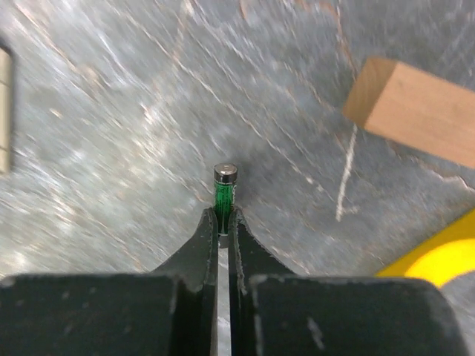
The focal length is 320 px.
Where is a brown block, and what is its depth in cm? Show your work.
Position in the image: (410, 107)
Endpoints: (414, 147), (441, 79)
Apparent size = sqrt((441 - 414)^2 + (147 - 79)^2) = 73 px
Actual size ≈ 2.4 cm
Distance from the camera = focal length * actual size / apparent size = 320 * 2.4 / 73 = 10.5 cm
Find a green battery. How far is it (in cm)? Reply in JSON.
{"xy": [226, 170], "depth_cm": 13.1}
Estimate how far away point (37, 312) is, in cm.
3.2
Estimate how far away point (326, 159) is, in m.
0.146
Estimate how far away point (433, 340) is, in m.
0.030
